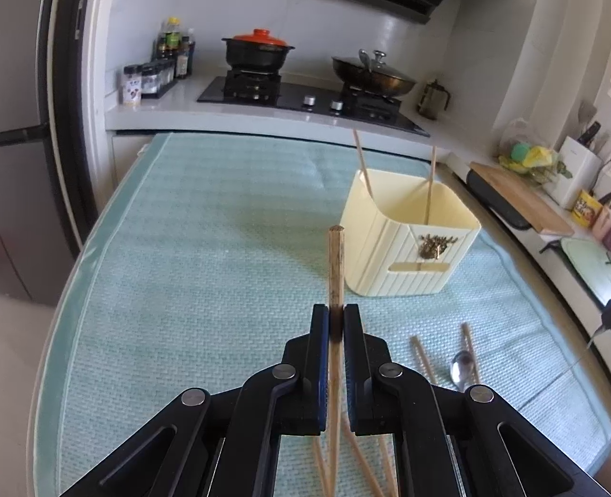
* **point (322, 469) distance from viewpoint (centimetres):** 21.3
* **more remote of point (408, 32) and point (559, 104):** point (408, 32)
* **nearest pick (point (359, 124), point (198, 340)):** point (198, 340)
* **distant one of point (239, 400), point (455, 33):** point (455, 33)
* **point (359, 124)–point (559, 104) distance (centimetres):** 81.0
